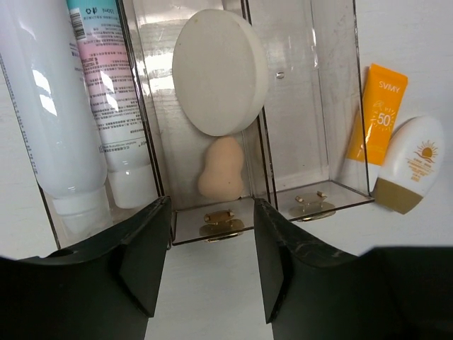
Which one is farther, camera-wise: the beige sponge or the pink-and-blue printed tube at (110, 85)?
I think the beige sponge.

To pick up the beige sponge, how wide is it across? (Unit: centimeters)
I'd put it at 3.2cm.

Say the depth of the white egg-shaped bottle. (Unit: centimeters)
Looks like 26.2cm.

Which sits further from the lens, the orange tube at (374, 113) or the round pale puff?
The orange tube, it's more distant.

Need to know how long the beige sponge is before moving on. (Unit: centimeters)
I'd put the beige sponge at 5.4cm.

